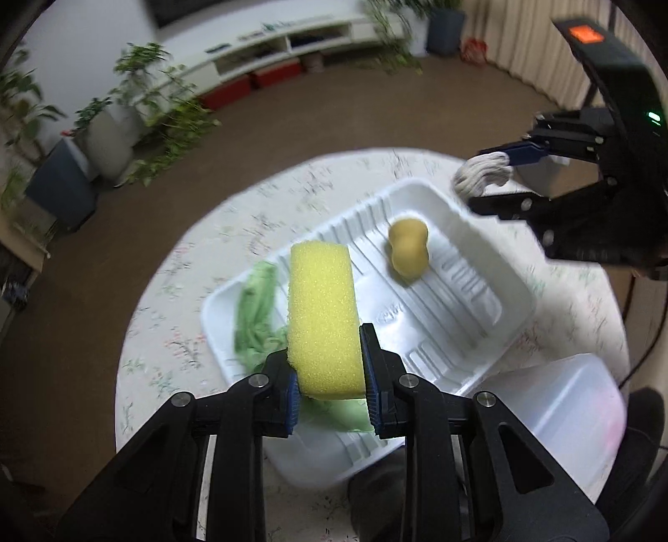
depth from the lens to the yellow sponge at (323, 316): 9 cm
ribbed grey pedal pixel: ribbed grey pedal not found
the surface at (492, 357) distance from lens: 17 cm
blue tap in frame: nope
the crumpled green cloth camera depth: 17 cm
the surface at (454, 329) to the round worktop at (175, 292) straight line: 30 cm
